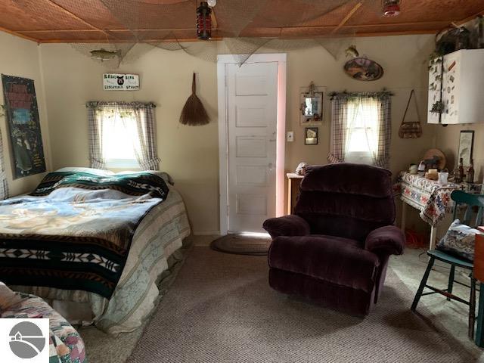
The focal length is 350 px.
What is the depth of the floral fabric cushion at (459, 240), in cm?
239.3
